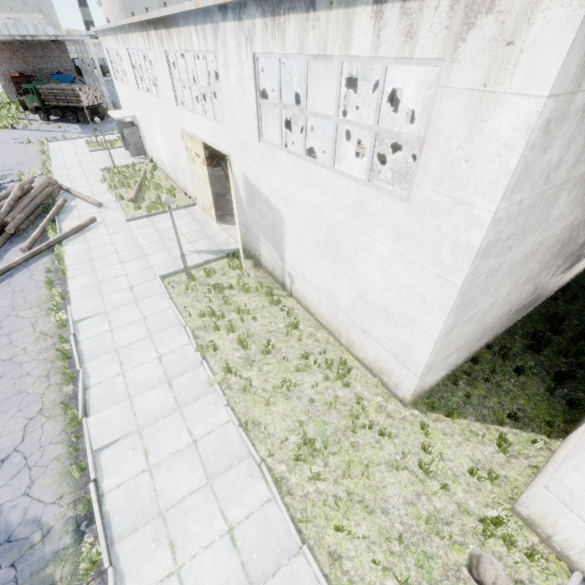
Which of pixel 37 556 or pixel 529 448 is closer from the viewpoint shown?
pixel 37 556

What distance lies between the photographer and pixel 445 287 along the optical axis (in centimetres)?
540

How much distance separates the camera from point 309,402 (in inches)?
306

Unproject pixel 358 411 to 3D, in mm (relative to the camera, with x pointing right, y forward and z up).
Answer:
(1597, 7193, -2857)

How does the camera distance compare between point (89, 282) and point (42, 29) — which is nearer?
point (89, 282)

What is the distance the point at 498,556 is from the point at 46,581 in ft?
26.4

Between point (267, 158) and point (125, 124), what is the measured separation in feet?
75.3

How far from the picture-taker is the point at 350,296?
7920 millimetres

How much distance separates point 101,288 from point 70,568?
8.64m

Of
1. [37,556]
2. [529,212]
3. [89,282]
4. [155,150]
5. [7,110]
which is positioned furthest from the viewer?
[7,110]

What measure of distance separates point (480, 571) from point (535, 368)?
7601 millimetres

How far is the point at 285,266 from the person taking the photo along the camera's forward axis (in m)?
10.5

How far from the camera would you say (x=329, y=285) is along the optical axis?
8620 mm

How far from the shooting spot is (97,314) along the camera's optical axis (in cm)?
1034

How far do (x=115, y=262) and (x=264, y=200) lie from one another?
24.3 feet

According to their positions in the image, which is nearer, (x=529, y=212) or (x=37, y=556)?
(x=529, y=212)

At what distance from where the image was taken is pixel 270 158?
8821 mm

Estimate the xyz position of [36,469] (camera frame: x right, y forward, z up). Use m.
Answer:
(-5.63, 6.57, -3.90)

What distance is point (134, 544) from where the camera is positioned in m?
5.58

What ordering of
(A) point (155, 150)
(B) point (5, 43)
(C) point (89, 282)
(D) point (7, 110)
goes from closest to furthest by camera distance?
(C) point (89, 282)
(A) point (155, 150)
(D) point (7, 110)
(B) point (5, 43)

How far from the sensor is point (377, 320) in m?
7.34

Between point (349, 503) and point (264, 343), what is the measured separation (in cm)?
467

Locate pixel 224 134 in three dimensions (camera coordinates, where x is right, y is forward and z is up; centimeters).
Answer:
(-247, 1086, 572)
